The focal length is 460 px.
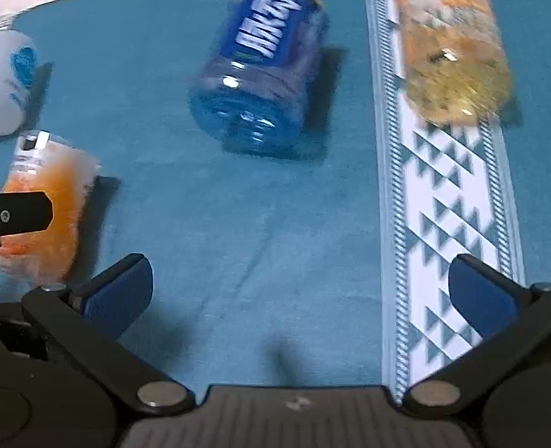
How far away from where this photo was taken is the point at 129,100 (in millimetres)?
328

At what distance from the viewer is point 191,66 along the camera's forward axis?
0.323 m

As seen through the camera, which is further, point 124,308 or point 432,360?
point 432,360

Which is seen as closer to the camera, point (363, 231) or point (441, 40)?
point (441, 40)

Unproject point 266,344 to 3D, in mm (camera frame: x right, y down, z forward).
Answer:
(-5, 62, 234)

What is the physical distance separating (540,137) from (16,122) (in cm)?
38.8

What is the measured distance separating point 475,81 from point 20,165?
0.260 meters

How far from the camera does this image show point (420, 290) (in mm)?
222

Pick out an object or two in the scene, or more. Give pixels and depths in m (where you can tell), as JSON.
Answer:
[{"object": "blue cup", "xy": [263, 72], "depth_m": 0.227}, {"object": "yellow-orange cup", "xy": [456, 42], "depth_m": 0.201}, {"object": "patterned white band", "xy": [450, 201]}, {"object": "white cup", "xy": [1, 90], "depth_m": 0.315}]

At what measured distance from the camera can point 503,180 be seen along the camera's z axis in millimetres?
229

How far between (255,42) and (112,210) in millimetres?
144

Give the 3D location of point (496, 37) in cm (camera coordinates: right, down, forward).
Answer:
(11.4, -9.2, 20.5)

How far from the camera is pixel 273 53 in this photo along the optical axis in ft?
0.757

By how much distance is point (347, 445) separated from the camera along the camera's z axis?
2.06 inches

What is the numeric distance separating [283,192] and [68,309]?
0.617ft

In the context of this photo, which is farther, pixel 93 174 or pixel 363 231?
pixel 93 174

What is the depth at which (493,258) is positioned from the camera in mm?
216

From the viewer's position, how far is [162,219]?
0.919 feet
